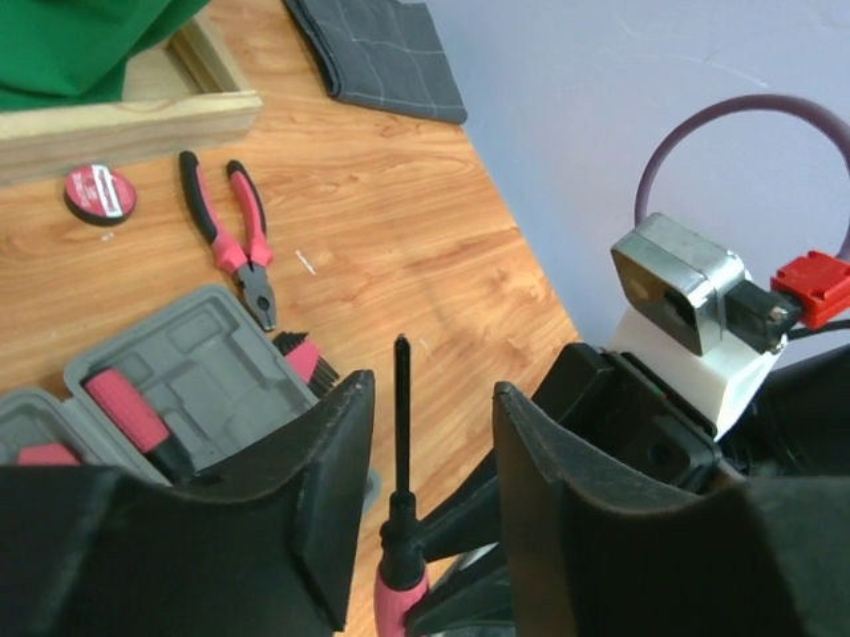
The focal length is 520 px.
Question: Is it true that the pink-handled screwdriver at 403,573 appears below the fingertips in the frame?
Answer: yes

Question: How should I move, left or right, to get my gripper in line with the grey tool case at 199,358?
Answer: left

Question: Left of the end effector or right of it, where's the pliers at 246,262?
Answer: left

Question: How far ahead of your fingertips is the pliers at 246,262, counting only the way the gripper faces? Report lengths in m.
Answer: 0.213

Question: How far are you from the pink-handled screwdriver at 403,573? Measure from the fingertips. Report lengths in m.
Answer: 0.075

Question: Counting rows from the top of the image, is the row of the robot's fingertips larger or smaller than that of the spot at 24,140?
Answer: larger

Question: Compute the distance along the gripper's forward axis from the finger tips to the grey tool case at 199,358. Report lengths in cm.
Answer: 12.6

